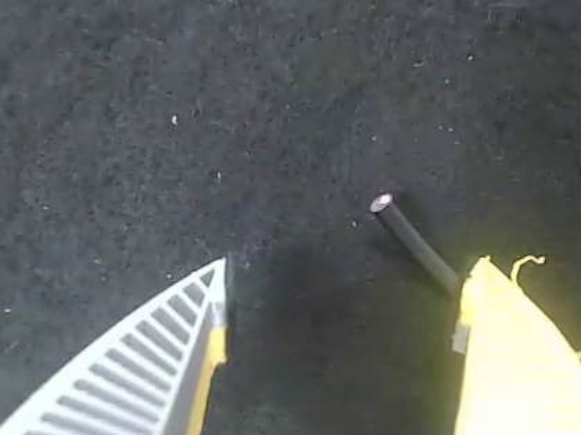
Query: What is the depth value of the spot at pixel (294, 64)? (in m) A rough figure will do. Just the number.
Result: 0.14
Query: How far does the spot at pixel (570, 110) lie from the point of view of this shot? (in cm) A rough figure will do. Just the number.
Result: 15
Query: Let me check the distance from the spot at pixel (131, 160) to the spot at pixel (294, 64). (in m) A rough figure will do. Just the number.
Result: 0.04
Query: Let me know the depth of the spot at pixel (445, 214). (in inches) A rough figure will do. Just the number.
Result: 6
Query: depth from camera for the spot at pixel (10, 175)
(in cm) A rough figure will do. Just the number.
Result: 14
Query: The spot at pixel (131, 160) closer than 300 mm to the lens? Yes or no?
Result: yes
